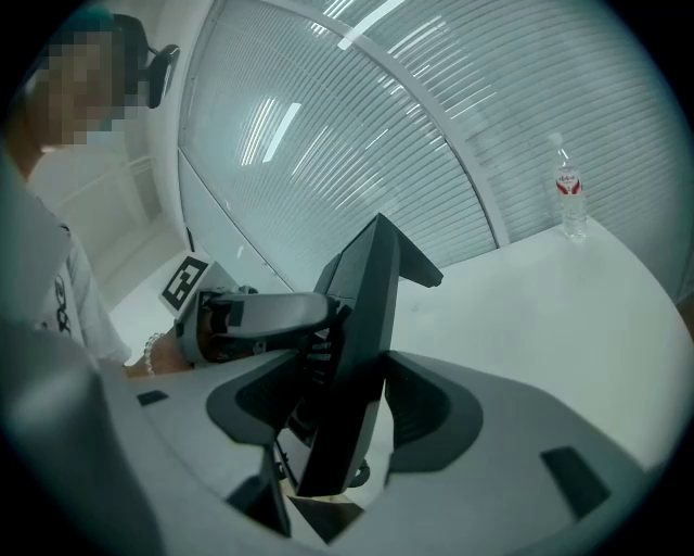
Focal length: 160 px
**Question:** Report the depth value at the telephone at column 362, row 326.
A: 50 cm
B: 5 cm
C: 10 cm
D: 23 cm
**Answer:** C

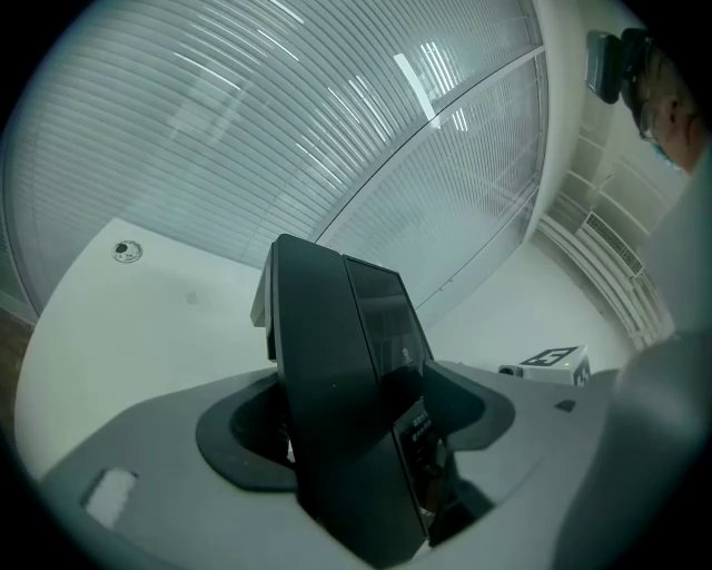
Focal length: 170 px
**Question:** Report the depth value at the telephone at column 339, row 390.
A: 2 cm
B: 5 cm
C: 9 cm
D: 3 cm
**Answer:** C

